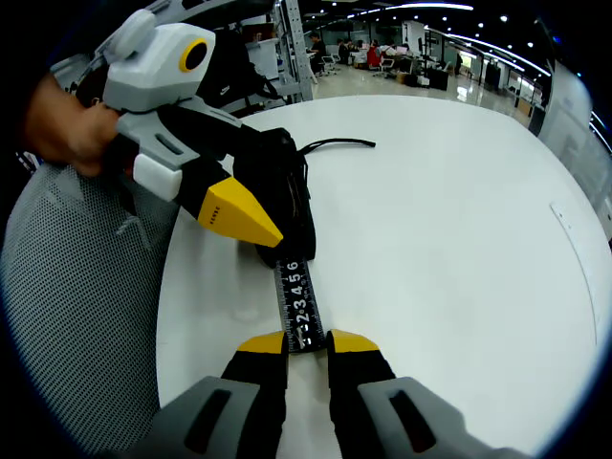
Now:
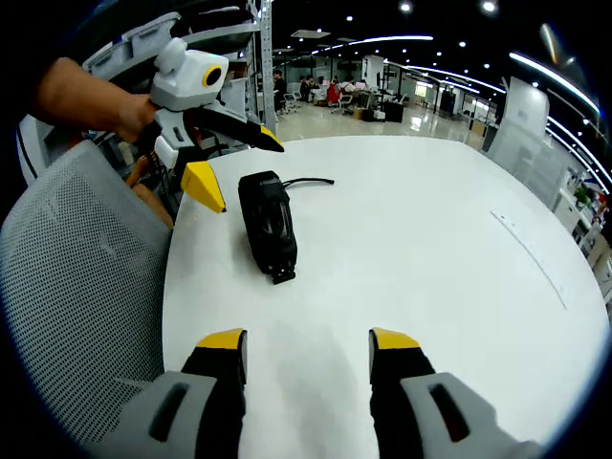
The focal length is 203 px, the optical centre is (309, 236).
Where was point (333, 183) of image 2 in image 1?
[373, 145]
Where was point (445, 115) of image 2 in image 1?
[490, 88]
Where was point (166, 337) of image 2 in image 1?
[161, 329]
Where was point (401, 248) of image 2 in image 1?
[453, 240]
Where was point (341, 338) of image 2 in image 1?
hidden
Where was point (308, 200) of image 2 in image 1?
[341, 163]
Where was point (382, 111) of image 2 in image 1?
[426, 77]
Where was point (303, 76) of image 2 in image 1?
[341, 40]
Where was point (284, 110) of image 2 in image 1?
[323, 72]
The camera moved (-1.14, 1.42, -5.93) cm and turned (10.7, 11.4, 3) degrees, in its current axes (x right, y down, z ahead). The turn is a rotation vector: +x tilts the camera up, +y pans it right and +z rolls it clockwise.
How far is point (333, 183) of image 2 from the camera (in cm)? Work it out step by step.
Same point in image 1: (373, 145)
Lens distortion: too large to triangulate
Depth by eye ≈ 34.5 cm
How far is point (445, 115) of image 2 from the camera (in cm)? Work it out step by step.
Same point in image 1: (490, 88)
Lens distortion: too large to triangulate
Depth by eye ≈ 420.7 cm
